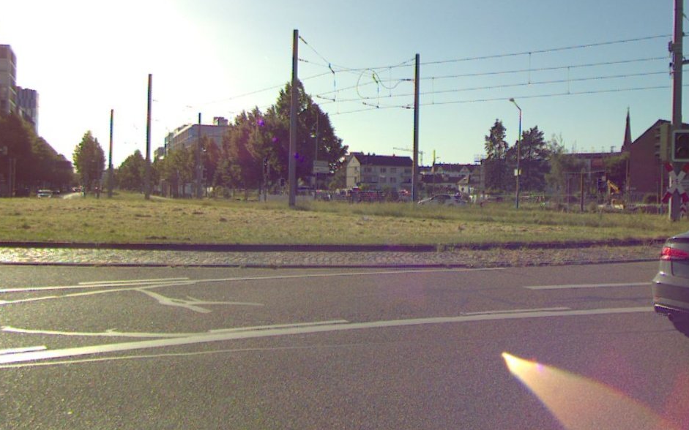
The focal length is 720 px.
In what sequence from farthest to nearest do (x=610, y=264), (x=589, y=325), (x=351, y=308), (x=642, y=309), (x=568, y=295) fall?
(x=610, y=264) > (x=568, y=295) > (x=351, y=308) > (x=589, y=325) > (x=642, y=309)

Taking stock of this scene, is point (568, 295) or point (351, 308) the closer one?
point (351, 308)

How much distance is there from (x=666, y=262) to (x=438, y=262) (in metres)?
6.01

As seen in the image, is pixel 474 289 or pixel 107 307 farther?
pixel 474 289

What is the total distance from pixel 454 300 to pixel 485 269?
329 cm

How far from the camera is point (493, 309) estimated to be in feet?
26.6

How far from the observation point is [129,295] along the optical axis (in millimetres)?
8430

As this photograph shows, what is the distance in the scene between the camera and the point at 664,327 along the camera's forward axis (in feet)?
23.0

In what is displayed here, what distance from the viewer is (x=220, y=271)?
1034cm

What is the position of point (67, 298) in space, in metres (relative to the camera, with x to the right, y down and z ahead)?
(-3.11, 0.89, 8.09)

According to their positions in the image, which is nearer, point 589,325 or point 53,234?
point 589,325

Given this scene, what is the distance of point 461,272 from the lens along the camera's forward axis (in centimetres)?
1129

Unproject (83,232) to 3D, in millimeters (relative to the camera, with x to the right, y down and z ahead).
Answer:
(-4989, 307, 13721)

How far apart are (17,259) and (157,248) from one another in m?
2.25

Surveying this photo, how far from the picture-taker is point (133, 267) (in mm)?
10645

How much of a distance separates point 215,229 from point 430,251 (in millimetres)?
4618

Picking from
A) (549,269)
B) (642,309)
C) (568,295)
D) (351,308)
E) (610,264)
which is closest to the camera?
(642,309)

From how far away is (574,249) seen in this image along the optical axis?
1472 centimetres

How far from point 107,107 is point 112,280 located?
204 ft

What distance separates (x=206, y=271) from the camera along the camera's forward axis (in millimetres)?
10393

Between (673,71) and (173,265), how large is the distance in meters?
18.5

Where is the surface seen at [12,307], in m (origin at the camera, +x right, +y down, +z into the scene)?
(-3.41, 0.91, 7.39)

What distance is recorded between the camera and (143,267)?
35.0 ft
